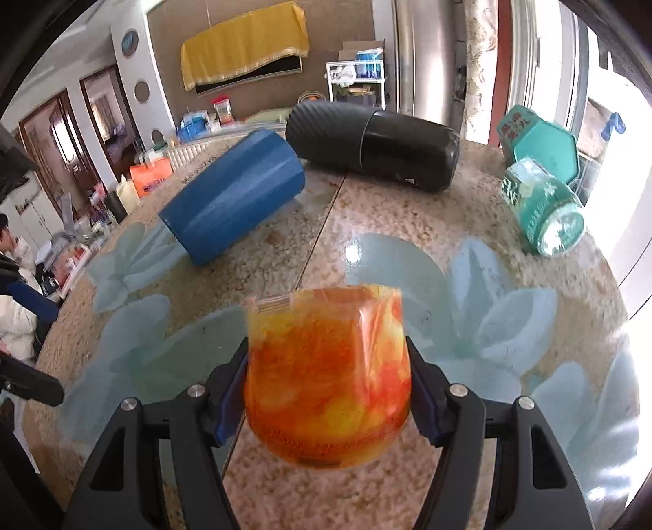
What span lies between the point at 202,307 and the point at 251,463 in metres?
0.11

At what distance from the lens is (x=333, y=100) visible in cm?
121.6

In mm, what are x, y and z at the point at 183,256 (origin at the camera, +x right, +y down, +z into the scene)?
(-135, -19, 206)

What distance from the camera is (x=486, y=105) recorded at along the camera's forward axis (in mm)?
861

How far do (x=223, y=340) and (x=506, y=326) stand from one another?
0.602 ft

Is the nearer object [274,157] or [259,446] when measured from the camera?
[259,446]

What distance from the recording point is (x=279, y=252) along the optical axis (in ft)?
0.63

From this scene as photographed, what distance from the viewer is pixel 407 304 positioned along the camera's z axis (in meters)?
0.15

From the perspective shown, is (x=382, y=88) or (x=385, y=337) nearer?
(x=385, y=337)

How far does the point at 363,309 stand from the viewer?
0.258 ft

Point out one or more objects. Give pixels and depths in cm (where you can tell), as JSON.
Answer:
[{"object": "green tin", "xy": [542, 143]}, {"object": "blue cup", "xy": [232, 204], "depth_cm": 17.3}, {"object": "black flask", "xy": [375, 143], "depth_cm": 20.2}, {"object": "round stone table", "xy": [285, 481], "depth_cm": 9.2}, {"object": "green jar", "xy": [542, 212]}]

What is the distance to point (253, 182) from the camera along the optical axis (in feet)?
0.58

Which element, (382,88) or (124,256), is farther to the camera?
(382,88)

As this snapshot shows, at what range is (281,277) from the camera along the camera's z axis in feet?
0.58

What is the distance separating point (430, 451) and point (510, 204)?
0.707ft

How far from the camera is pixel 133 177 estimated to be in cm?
65.8

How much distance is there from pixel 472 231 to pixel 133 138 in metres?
3.71

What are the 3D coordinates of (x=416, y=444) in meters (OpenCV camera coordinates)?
(0.044, 0.083, 0.098)
